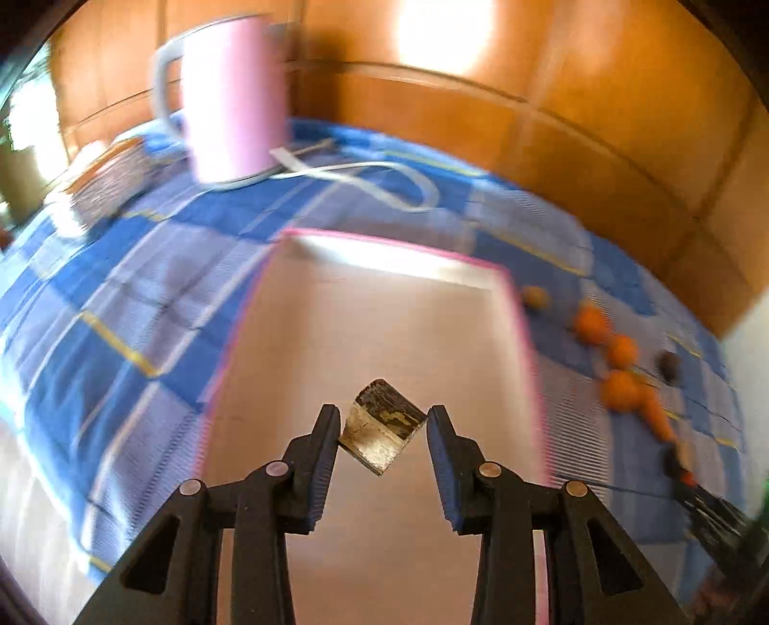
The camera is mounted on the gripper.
Prompt: Direction in the image for moving the pink-rimmed tray at (384, 313) to the dark cut chunk? Answer up or down.
Response: down

Prompt: Suppose the dark cut chunk doesn't move. Would the pink-rimmed tray at (384, 313) have to travel farther from the camera or closer to the camera to reach it?
Response: closer

Prompt: Is the dark cut chunk narrow enough for the robot's fingers, which open to 0.6 in?
Response: nope

